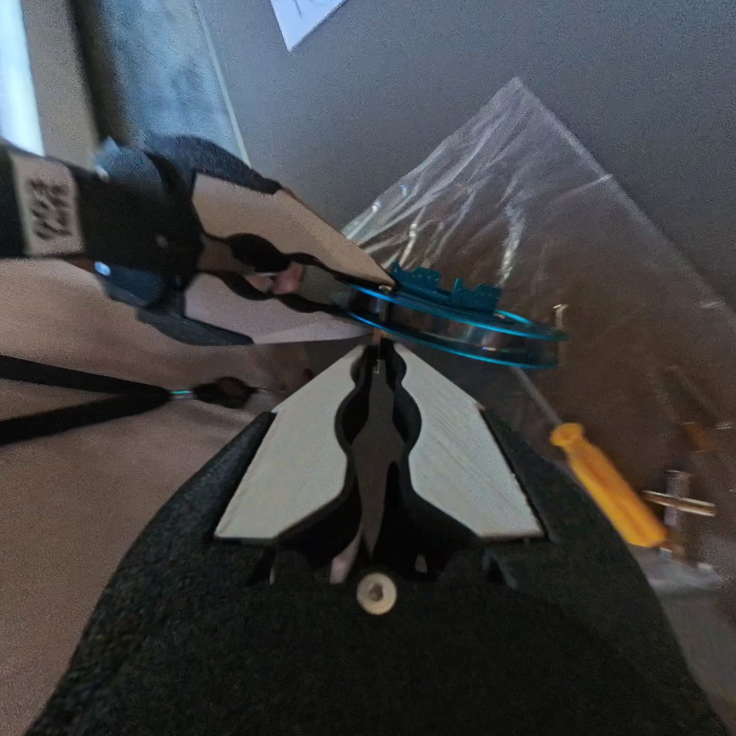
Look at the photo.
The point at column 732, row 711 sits 15.0 cm from the camera.
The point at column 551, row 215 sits 21.5 cm from the camera.
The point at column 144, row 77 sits 178.2 cm from the camera.
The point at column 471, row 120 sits 24.5 cm from the camera.
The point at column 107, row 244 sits 17.5 cm from the camera.
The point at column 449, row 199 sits 24.7 cm from the camera.
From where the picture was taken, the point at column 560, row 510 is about 6.5 cm away.
